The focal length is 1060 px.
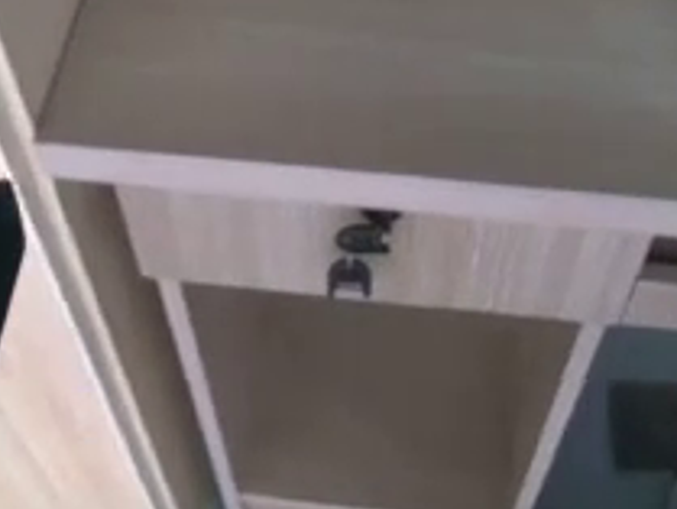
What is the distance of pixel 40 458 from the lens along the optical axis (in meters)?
0.83

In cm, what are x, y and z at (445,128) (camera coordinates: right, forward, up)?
(5.1, 52.8, 6.1)

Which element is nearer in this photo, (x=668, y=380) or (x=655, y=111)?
(x=655, y=111)

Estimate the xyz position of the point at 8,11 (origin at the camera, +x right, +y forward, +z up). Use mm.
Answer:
(-146, 477, 107)

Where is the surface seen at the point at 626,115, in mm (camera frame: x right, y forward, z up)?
(141, 535, 68)

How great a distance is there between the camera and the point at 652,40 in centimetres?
56.3

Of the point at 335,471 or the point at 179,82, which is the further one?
the point at 335,471

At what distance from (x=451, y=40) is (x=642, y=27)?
0.332ft

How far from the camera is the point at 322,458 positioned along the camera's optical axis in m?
1.05

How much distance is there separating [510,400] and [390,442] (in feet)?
0.42

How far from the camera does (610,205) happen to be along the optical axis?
0.51 m

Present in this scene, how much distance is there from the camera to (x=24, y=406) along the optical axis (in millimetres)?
753

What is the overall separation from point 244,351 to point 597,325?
1.442 ft

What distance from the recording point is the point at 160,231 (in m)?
0.60

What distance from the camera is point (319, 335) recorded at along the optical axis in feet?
3.68

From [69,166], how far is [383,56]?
6.58 inches

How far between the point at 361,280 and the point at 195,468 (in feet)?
1.49

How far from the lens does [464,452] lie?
3.445 ft

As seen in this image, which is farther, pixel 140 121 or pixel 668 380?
pixel 668 380

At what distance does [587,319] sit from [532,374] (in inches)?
11.56

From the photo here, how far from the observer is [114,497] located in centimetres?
89.5

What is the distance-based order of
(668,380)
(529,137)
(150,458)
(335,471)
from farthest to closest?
(668,380) → (335,471) → (150,458) → (529,137)

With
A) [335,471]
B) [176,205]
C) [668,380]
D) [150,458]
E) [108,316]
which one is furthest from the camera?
[668,380]
